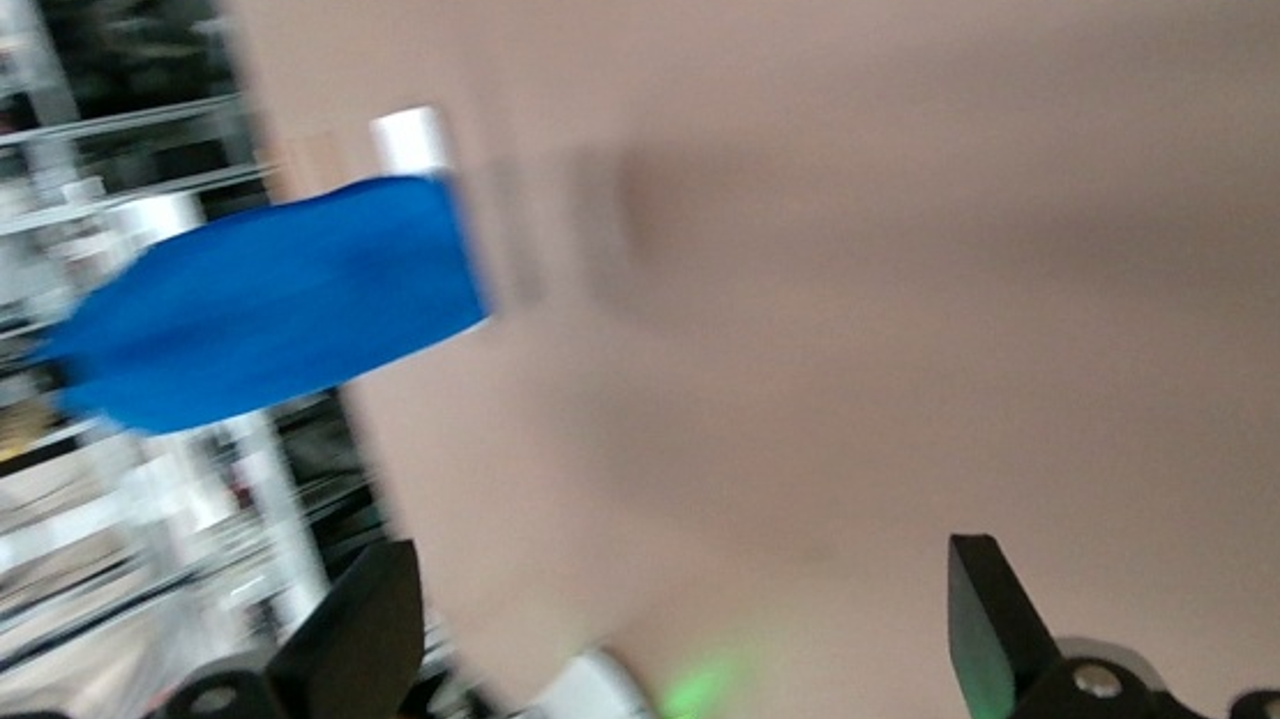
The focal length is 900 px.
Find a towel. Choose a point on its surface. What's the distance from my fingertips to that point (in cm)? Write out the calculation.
Where the fingertips would meet: at (685, 551), depth ≈ 16.4 cm
Towel: at (270, 300), depth ≈ 72.1 cm
Ahead = object depth − fingertip depth = 72.1 − 16.4 = 55.7 cm
Right of the fingertips ≈ -37.3 cm
Down from the fingertips ≈ 0.0 cm
Straight-line distance = √(ahead² + right² + down²) = √(55.7² + (-37.3)² + 0.0²) = 67.0 cm
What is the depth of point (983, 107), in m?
0.446
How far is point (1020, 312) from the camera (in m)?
0.465
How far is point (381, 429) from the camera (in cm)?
138.3
